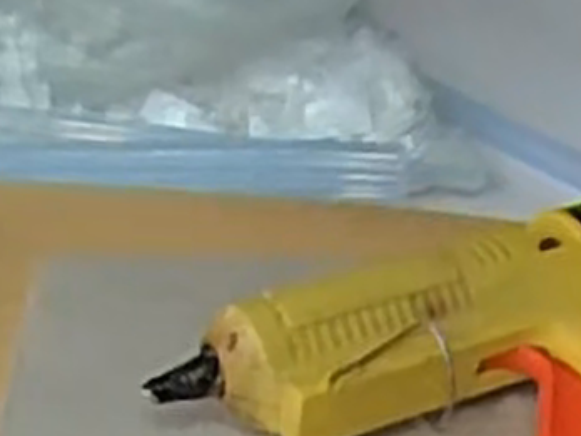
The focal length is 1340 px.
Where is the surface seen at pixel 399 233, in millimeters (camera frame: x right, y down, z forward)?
(44, 6, 538)

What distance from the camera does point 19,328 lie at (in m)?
0.45

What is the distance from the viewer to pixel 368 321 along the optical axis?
0.41m

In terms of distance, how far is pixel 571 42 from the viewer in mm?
1024

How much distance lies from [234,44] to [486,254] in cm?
27.0

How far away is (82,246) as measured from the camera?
502 millimetres

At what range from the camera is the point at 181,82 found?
69.0 cm

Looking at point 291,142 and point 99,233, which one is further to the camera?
point 291,142

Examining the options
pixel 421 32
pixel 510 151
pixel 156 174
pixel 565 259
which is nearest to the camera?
pixel 565 259

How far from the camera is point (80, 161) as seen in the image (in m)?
0.64

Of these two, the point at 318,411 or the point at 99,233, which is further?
the point at 99,233

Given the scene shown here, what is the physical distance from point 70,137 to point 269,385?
0.29 metres

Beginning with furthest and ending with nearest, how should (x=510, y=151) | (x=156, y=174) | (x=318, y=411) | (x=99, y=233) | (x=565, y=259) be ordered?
1. (x=510, y=151)
2. (x=156, y=174)
3. (x=99, y=233)
4. (x=565, y=259)
5. (x=318, y=411)

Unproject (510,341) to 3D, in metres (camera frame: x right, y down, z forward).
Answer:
(0.068, 0.038, 0.418)

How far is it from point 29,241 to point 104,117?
16.5 cm

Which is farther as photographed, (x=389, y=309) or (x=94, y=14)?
(x=94, y=14)

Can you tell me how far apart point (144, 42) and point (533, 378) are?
12.13 inches

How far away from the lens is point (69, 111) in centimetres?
65.7

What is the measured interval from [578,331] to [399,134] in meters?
0.27

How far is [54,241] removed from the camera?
50.4cm

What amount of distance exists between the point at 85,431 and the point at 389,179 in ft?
0.92

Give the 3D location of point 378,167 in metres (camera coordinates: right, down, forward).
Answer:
(0.042, -0.024, 0.646)

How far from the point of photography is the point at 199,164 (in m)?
0.64
